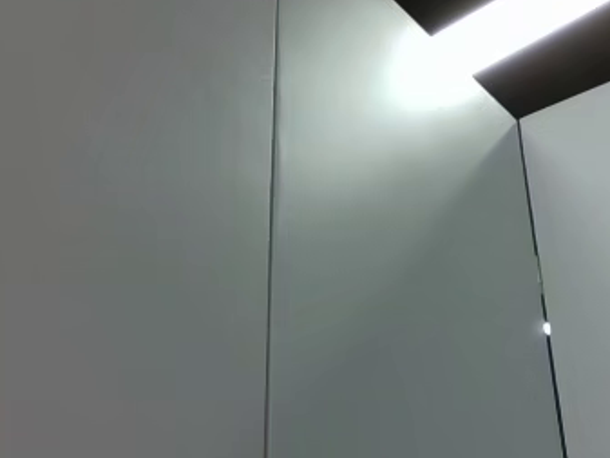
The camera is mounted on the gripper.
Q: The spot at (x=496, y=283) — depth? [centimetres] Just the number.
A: 104.3
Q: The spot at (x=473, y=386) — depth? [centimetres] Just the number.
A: 91.7
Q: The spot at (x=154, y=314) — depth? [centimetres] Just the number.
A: 61.2
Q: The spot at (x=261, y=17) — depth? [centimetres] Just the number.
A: 84.3
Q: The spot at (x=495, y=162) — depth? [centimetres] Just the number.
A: 116.1
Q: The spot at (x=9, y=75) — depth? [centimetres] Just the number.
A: 58.5
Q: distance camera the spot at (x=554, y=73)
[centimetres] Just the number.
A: 295.8
